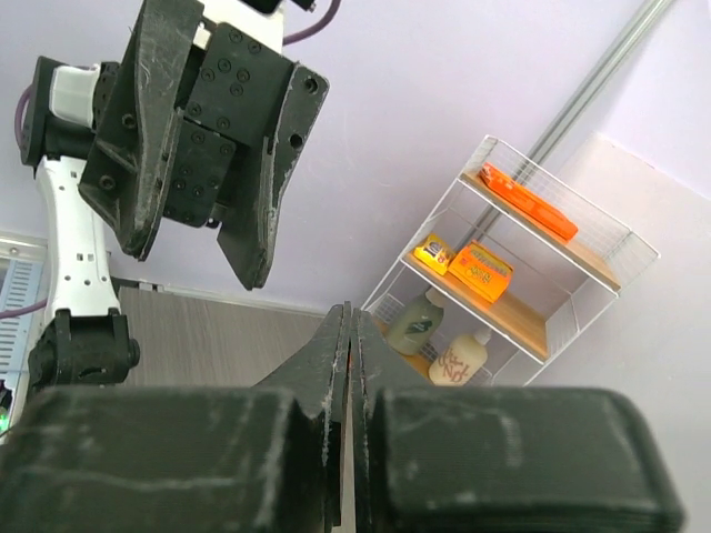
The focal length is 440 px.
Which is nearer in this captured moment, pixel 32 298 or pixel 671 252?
pixel 32 298

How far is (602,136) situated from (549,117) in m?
0.110

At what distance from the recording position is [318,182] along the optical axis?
793mm

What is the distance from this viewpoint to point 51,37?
52.0cm

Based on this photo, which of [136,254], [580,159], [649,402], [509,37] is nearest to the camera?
[136,254]

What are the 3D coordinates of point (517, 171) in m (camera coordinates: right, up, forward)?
(0.354, 0.209, 0.958)

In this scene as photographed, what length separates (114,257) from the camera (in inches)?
28.48

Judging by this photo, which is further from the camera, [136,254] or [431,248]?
[431,248]

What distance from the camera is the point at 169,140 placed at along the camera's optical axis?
6.65 inches

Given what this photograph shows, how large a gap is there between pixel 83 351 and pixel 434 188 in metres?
0.692

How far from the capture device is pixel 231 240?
0.208 meters

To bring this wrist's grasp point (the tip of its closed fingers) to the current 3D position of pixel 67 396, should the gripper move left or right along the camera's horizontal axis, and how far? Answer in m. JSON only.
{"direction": "left", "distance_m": 0.020}

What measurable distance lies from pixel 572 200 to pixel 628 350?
313 mm

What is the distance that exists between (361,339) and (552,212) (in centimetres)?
69.3

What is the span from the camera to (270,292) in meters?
0.917

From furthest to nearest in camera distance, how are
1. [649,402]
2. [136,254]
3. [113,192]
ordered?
[649,402], [113,192], [136,254]

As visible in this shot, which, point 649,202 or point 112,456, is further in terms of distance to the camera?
point 649,202

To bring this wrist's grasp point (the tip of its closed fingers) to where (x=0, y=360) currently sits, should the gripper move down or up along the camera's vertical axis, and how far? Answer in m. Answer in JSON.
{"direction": "down", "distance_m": 0.093}

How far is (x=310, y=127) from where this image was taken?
219 millimetres

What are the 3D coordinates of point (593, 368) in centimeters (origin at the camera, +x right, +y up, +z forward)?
(42.6, -18.4, 77.7)

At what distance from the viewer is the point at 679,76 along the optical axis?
2.542 ft

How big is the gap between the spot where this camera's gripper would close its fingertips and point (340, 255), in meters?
0.782

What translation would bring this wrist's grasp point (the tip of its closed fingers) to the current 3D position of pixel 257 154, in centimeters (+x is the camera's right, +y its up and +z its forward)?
(-4.5, 7.1, 5.7)

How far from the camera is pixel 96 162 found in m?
0.193

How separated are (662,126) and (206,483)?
0.976 metres

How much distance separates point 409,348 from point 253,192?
773mm

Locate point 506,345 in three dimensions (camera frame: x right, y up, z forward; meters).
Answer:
(0.307, -0.165, 0.894)
